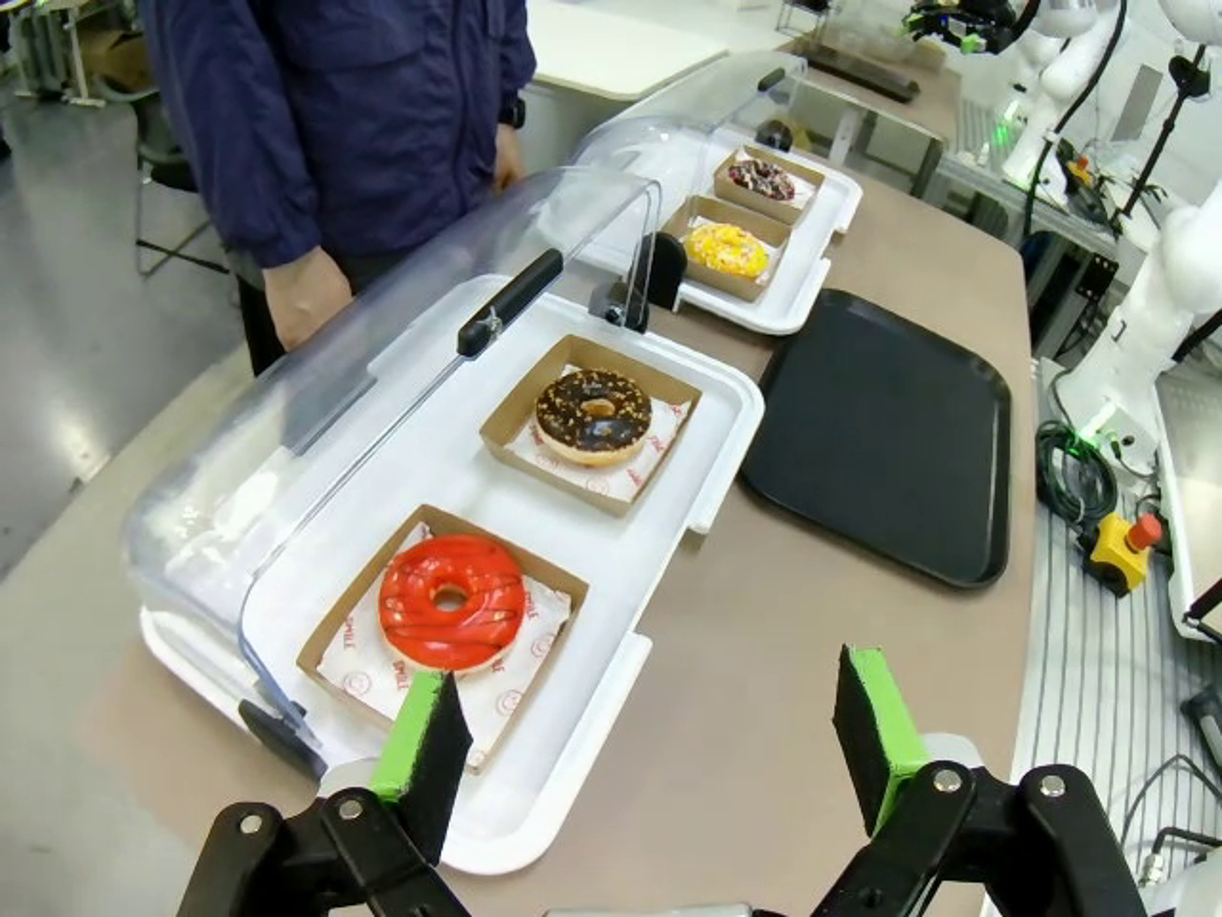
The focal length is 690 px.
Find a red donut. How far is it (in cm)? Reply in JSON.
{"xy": [468, 572], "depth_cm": 43.0}
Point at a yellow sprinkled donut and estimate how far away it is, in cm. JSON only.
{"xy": [722, 247], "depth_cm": 73.0}
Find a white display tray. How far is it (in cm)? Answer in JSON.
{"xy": [510, 810], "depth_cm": 36.5}
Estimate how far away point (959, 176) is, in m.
1.539
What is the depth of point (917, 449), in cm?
61.9
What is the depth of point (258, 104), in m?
0.482
